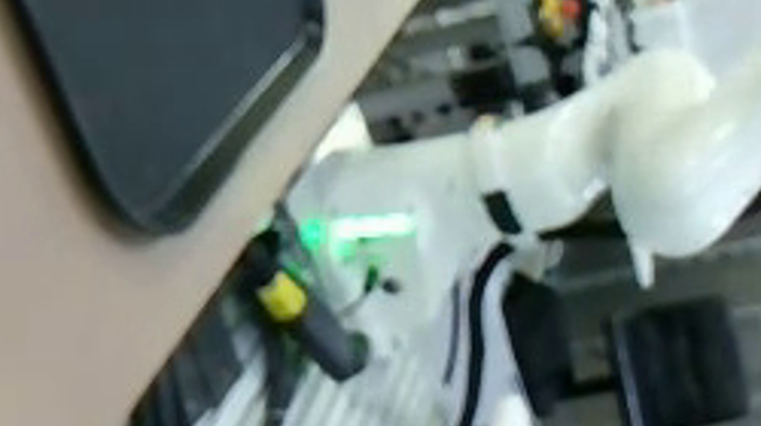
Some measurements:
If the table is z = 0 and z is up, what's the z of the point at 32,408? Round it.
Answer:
0 centimeters
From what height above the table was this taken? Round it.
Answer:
29 centimeters
